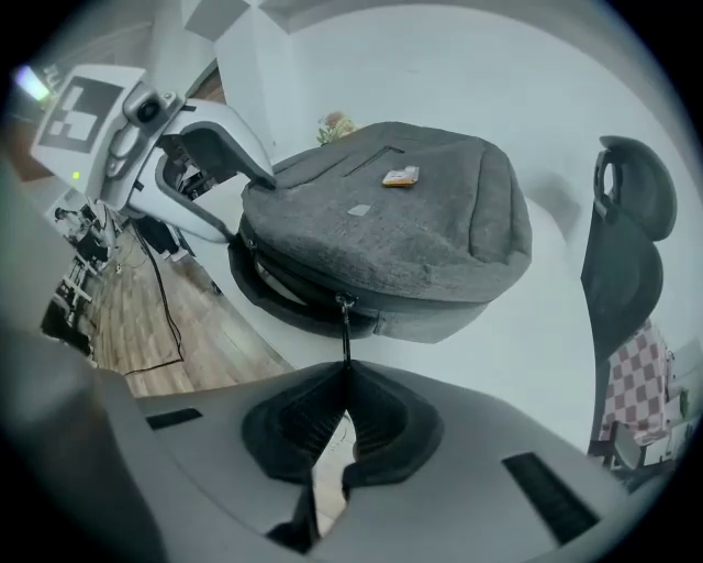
Quick one: depth of the backpack at (385,220)? No need to be exact.
Approx. 15 centimetres.

How far apart, point to point, are the backpack at (385,220) and the spot at (455,166)? No need to be exact.
Approx. 16 centimetres.

depth from camera for the spot at (359,130)
No need to be exact.
Approx. 29 centimetres.

